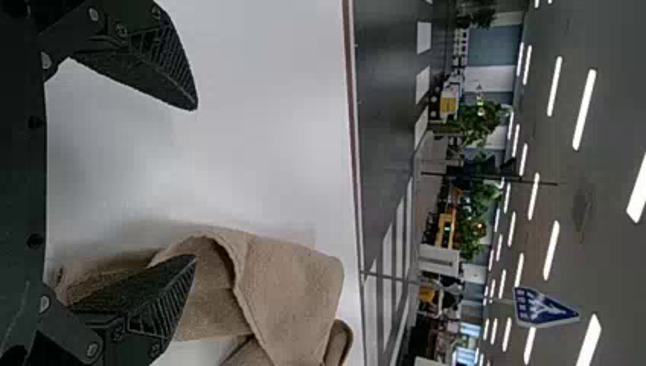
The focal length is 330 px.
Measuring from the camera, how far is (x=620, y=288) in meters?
3.52

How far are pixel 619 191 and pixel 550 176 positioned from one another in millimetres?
3078

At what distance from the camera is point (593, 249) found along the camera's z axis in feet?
14.02

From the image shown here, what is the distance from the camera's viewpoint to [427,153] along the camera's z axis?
7.71 meters

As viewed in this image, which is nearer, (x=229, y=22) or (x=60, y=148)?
(x=60, y=148)

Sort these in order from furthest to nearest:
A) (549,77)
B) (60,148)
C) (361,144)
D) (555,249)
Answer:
(549,77)
(555,249)
(361,144)
(60,148)

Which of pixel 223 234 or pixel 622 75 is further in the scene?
pixel 622 75

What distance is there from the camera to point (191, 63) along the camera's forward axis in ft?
0.81

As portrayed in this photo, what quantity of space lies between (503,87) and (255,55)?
46.699 feet

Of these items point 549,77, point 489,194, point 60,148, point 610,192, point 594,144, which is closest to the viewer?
point 60,148

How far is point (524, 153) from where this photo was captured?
934.1 centimetres

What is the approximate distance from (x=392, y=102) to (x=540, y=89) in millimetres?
6201

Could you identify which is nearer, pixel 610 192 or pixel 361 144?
pixel 361 144

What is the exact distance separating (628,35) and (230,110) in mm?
5647

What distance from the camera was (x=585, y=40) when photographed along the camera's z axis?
550.5cm

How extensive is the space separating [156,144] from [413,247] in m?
7.37

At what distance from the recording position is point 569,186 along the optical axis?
5526mm

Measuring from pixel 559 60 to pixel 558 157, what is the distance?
7.297 ft

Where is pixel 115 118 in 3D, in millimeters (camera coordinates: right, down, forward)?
(-125, -38, 196)

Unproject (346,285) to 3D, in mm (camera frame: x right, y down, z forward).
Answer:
(45, 201, 634)

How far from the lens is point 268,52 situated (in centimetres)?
33.8

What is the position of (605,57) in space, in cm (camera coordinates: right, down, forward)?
(400.9, -176.7, 463.9)

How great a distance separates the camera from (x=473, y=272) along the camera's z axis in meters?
11.32
